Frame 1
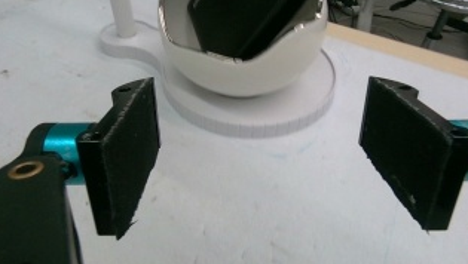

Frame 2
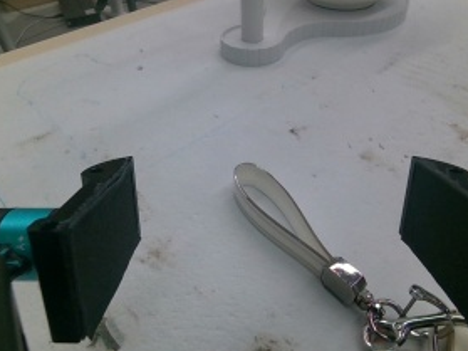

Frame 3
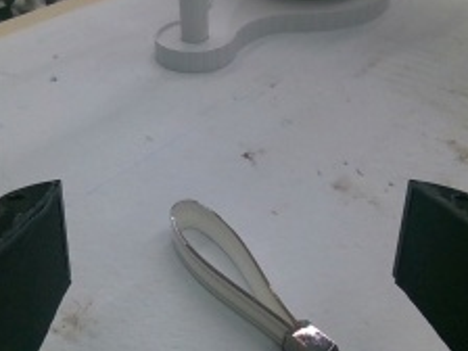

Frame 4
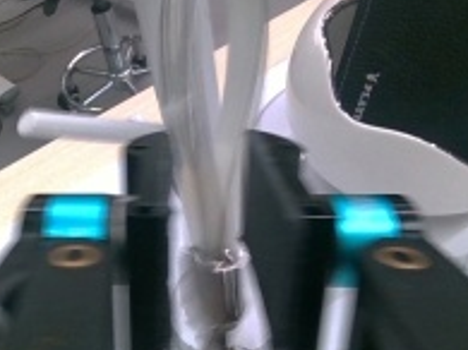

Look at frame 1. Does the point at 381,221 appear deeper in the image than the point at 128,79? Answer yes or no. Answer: No
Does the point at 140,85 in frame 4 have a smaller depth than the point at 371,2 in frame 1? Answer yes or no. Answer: Yes
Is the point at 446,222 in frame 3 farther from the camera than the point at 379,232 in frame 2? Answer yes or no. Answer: No
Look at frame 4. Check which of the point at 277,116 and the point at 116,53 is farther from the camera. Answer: The point at 116,53
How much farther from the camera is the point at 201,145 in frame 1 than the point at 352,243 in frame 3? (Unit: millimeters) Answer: 50 millimetres
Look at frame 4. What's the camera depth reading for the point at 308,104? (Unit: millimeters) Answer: Approx. 255 millimetres
